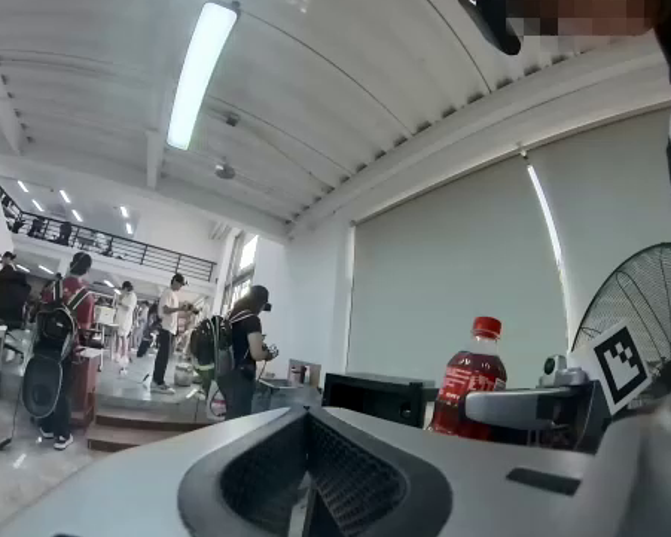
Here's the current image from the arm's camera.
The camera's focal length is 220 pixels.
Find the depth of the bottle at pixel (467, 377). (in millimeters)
168 mm.
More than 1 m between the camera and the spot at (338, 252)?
yep
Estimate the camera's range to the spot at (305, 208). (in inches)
110.5 in from the camera.
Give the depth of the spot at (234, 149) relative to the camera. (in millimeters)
1885 mm.
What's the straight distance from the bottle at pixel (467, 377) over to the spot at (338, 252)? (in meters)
Roughly 2.121 m.
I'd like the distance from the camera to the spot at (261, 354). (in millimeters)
1572 mm from the camera.
